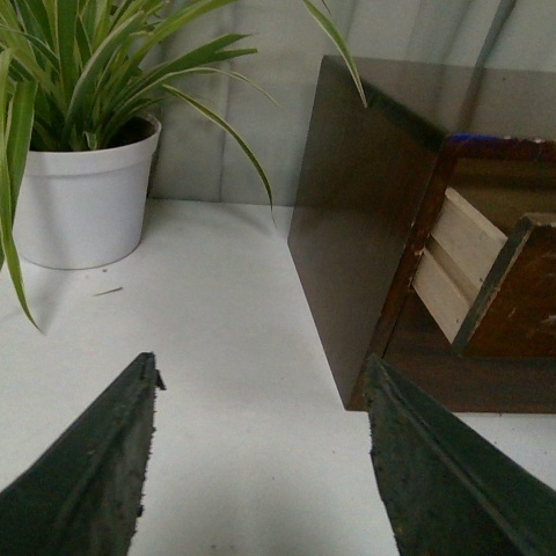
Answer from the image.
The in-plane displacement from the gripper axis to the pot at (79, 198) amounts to 13.2 cm to the left and 7.7 cm down.
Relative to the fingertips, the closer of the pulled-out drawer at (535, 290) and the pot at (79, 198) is the pulled-out drawer.
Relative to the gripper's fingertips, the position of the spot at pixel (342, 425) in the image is lower.
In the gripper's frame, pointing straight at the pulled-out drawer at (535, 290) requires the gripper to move down.
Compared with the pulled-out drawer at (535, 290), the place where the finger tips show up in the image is lower.
